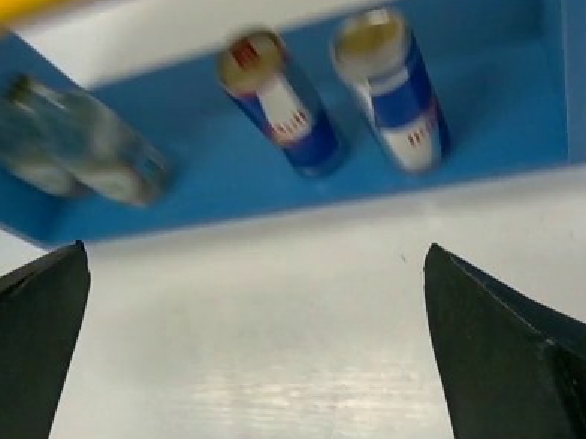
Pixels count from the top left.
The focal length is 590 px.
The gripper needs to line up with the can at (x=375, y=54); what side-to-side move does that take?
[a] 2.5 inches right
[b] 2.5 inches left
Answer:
[a]
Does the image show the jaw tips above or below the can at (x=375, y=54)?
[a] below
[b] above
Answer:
[a]
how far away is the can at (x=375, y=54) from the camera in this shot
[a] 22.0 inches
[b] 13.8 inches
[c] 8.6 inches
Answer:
[b]
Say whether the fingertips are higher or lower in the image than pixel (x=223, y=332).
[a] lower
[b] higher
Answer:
[b]
